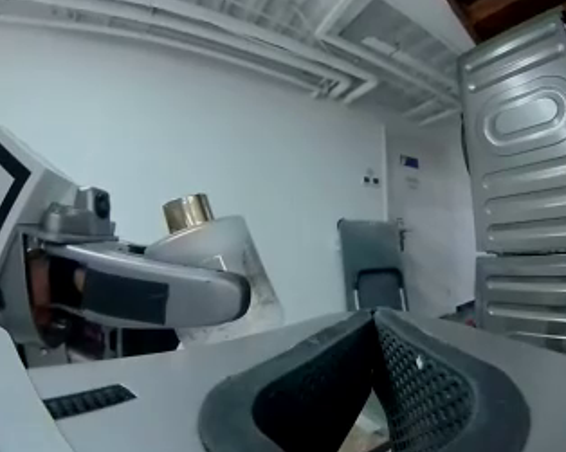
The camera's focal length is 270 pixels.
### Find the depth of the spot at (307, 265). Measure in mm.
2065 mm

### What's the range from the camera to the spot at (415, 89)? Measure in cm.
228.1 cm

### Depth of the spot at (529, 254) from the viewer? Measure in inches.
24.2 in

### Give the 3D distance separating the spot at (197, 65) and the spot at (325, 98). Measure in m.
1.102 m

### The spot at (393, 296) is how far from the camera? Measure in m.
2.097 m

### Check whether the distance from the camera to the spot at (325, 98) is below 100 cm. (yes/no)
no

